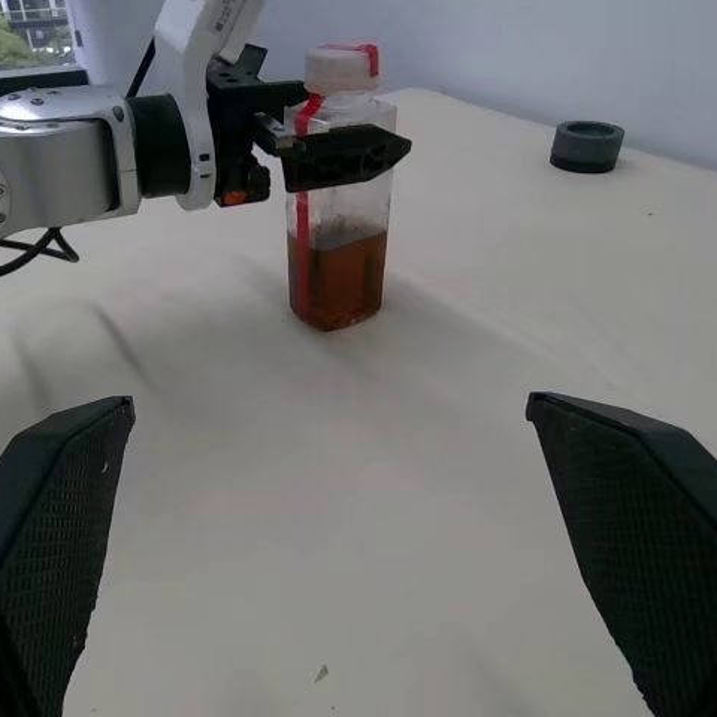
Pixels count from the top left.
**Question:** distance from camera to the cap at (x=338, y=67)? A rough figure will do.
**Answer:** ~29 cm

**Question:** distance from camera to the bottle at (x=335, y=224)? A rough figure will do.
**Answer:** ~35 cm

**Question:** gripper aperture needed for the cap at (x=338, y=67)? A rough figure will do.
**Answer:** ~2 cm

